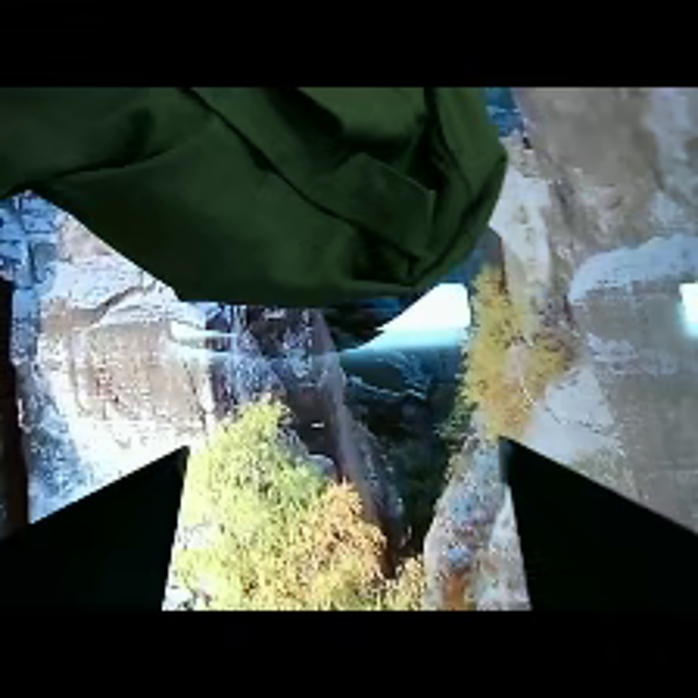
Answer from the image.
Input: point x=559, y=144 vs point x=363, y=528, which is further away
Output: Point x=559, y=144
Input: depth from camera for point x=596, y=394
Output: 52.6 centimeters
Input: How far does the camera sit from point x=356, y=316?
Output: 49.6 centimeters
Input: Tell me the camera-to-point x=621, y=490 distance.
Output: 51.1 centimeters
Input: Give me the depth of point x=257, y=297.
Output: 47.3 centimeters
